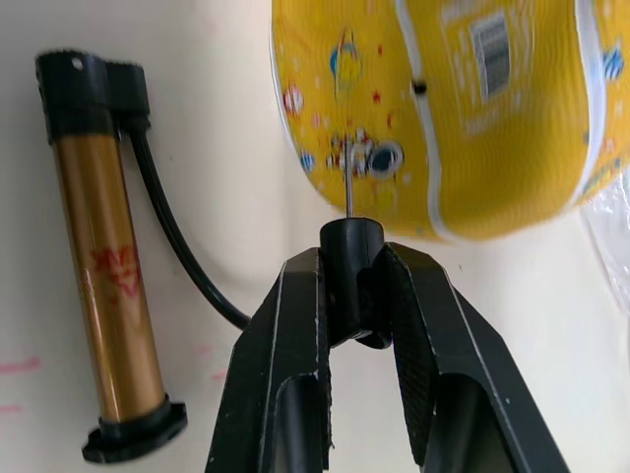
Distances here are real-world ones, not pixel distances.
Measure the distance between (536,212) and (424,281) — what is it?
8.6 cm

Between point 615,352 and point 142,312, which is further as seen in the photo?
point 615,352

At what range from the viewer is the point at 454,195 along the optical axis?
15.4 cm

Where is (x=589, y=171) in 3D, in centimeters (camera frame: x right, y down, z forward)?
(9.2, -2.0, 12.6)

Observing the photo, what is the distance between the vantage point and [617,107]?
0.381ft

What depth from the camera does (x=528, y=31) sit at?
0.12m

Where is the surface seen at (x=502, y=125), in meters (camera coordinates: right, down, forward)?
(0.067, -0.037, 0.135)

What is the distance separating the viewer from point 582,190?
0.13 metres

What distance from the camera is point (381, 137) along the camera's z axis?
16.5 centimetres

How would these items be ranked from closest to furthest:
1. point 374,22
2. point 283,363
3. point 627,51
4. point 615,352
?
point 283,363
point 627,51
point 374,22
point 615,352

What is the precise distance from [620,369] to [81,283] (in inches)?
16.73

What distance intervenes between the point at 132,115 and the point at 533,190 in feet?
0.55

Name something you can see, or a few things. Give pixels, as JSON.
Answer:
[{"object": "needle", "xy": [346, 182]}]

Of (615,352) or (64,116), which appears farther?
(615,352)

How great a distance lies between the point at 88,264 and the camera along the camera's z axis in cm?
15.9

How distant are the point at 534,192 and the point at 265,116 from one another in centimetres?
14.3

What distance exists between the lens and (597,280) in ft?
1.08

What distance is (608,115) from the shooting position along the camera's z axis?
0.12 meters
